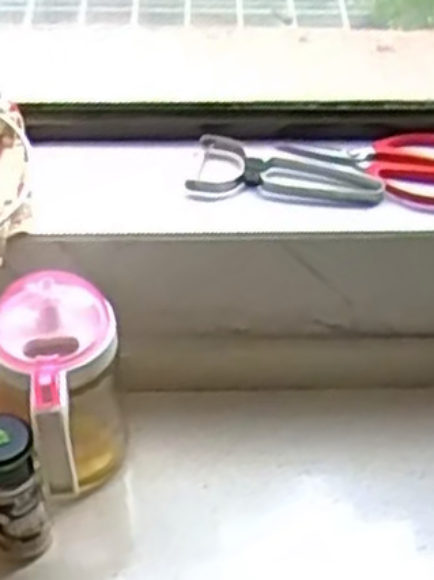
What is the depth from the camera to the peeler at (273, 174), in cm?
71.9
